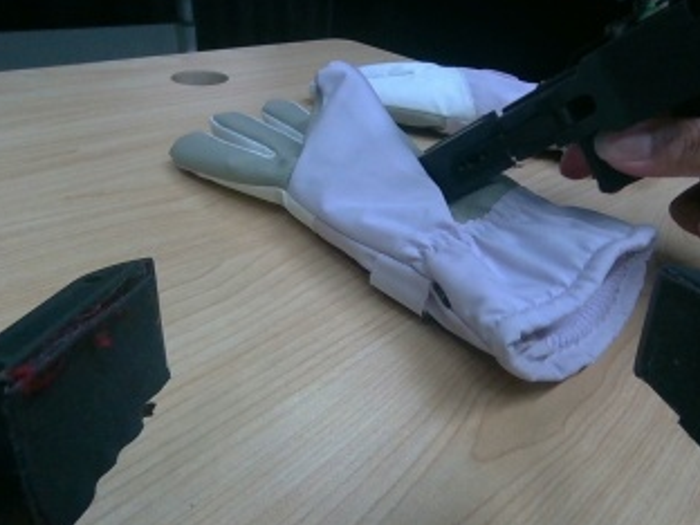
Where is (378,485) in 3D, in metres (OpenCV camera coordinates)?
(0.008, 0.063, 0.138)

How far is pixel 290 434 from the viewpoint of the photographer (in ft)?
0.489

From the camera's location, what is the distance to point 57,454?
6.2 cm

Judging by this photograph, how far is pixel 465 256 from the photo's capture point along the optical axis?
18.0 cm

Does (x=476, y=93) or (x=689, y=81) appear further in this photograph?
(x=476, y=93)

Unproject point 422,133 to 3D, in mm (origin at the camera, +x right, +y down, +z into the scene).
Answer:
(55, -97, 367)

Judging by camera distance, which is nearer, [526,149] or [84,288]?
[84,288]

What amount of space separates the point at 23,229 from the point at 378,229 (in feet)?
0.538

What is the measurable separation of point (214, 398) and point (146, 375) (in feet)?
0.258

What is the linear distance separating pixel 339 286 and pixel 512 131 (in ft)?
0.311

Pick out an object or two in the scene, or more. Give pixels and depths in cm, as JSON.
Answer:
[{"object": "glove", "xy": [373, 185], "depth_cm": 21.5}]

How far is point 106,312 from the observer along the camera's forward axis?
0.072 meters

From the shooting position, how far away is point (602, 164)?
0.194 meters

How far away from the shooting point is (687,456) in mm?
155

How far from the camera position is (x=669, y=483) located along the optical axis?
0.146 meters

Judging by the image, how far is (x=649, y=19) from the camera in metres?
0.156

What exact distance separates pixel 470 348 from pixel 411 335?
0.075 feet

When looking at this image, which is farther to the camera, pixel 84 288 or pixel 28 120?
pixel 28 120
